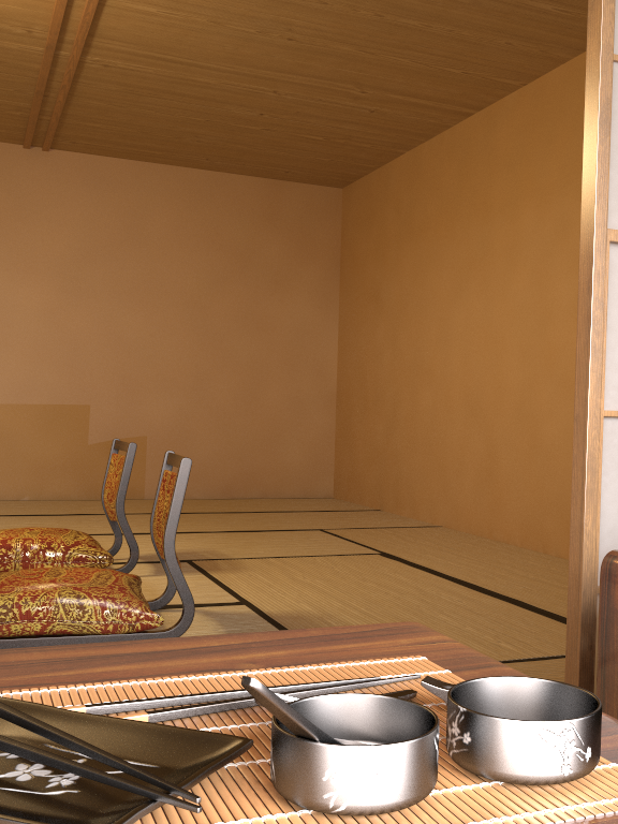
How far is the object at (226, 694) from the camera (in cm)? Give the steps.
Edge pixels: (80, 712), (380, 682)
True span ≈ 19.7 cm
Span in the image = √((380 − 80)² + (712 − 682)²) = 301 px
Focal length ≈ 950 px
Distance = focal length × true span / span in the image = 950 × 19.7 / 301 = 62.2 cm
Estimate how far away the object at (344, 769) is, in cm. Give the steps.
Edge pixels: (271, 753), (438, 753)
True span ≈ 8.4 cm
Span in the image = 438 − 271 = 167 px
Distance = focal length × true span / span in the image = 950 × 8.4 / 167 = 47.8 cm
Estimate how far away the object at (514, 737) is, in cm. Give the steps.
Edge pixels: (447, 730), (601, 730)
True span ≈ 8.5 cm
Span in the image = 601 − 447 = 154 px
Distance = focal length × true span / span in the image = 950 × 8.5 / 154 = 52.4 cm
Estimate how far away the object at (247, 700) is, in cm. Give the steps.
Edge pixels: (124, 715), (420, 677)
True span ≈ 19.5 cm
Span in the image = √((420 − 124)² + (715 − 677)²) = 298 px
Distance = focal length × true span / span in the image = 950 × 19.5 / 298 = 62.2 cm
